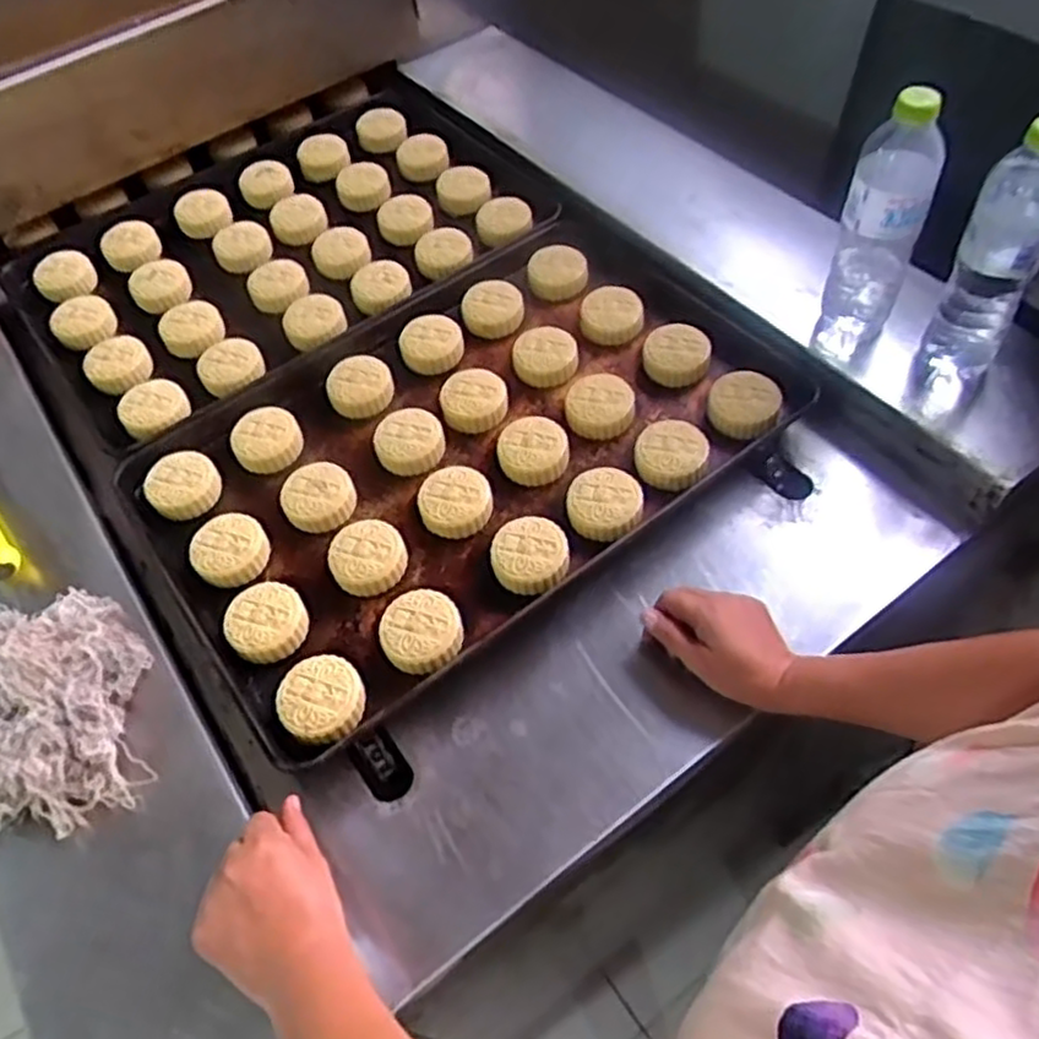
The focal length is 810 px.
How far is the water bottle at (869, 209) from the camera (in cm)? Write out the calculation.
Endpoints: (925, 85), (832, 362)
Physical size: about 26.7 cm
Size in pixels = sqrt((925 - 832)^2 + (362 - 85)^2) = 292 px
Depth = focal length * physical size / size in pixels = 810 * 26.7 / 292 = 74.1 cm
